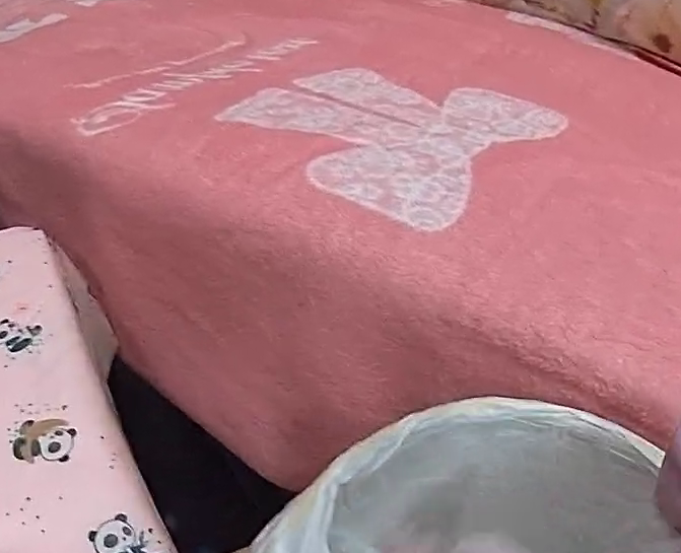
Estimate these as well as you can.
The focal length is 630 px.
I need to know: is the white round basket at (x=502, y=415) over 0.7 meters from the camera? No.
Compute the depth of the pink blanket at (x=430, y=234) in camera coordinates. 0.365 meters.
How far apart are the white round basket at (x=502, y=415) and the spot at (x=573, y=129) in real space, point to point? 0.332 meters.
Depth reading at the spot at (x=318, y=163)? 0.410 meters.
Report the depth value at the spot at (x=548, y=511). 0.320 meters.
